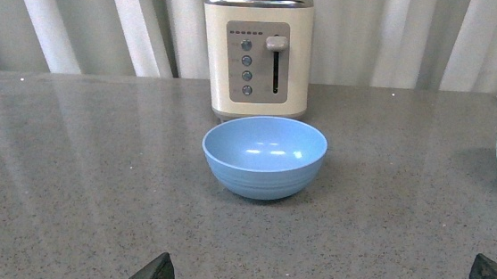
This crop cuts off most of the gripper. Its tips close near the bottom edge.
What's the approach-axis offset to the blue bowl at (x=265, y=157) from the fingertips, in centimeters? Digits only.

34.8

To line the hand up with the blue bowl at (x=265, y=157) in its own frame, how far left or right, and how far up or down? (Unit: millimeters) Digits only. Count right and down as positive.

-34, 125

